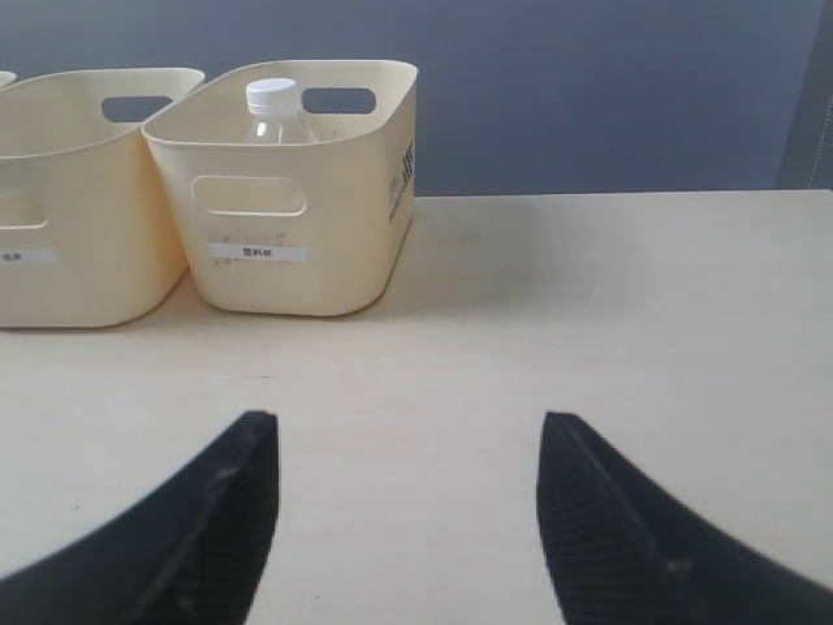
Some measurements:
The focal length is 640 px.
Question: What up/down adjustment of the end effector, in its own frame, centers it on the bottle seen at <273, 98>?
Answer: Up 3.5 centimeters.

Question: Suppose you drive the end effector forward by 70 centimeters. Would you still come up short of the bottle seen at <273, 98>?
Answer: No.

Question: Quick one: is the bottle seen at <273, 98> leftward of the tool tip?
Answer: Yes.

